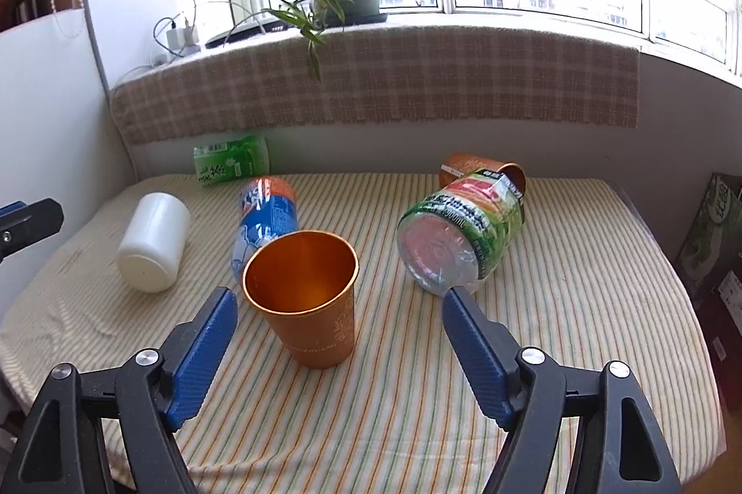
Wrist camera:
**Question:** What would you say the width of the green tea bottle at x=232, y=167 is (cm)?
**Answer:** 6.1

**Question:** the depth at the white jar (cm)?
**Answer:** 29.0

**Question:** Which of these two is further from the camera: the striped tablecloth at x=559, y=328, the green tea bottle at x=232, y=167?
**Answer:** green tea bottle

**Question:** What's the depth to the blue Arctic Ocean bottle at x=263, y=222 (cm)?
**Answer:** 27.9

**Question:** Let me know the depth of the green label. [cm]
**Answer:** 21.3

